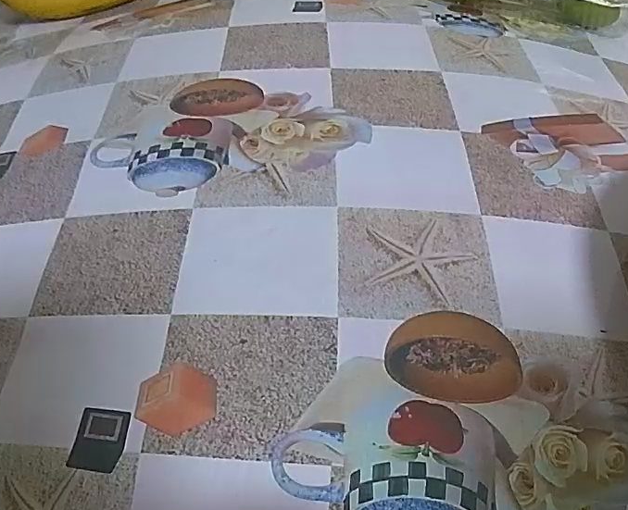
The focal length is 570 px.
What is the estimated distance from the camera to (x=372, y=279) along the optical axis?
0.23 metres

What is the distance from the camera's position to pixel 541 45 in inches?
14.50

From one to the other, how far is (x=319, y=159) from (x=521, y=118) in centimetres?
12.3

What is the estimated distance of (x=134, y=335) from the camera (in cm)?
21.6

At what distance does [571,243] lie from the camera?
0.810 ft

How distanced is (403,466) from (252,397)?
5.9 cm

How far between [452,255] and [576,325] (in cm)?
6.0

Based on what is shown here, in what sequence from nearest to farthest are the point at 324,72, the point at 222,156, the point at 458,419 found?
1. the point at 458,419
2. the point at 222,156
3. the point at 324,72

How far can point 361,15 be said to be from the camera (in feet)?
1.27

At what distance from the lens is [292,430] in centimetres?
18.7

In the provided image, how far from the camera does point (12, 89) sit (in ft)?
1.19

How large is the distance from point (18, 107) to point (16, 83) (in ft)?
0.13

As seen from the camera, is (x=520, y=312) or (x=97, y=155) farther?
(x=97, y=155)

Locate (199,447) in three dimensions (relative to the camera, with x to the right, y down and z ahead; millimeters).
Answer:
(-39, 66, 183)

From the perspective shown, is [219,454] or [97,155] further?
[97,155]

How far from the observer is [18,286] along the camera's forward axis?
0.24m

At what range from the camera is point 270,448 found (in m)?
0.18

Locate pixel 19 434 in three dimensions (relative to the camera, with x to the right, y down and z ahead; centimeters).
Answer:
(-11.1, 6.5, 18.7)

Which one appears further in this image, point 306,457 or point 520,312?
point 520,312

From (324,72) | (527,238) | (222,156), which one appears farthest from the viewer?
(324,72)

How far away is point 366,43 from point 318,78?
2.14 inches

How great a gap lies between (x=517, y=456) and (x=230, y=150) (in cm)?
19.6

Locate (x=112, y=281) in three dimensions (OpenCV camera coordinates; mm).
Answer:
(-86, 10, 236)
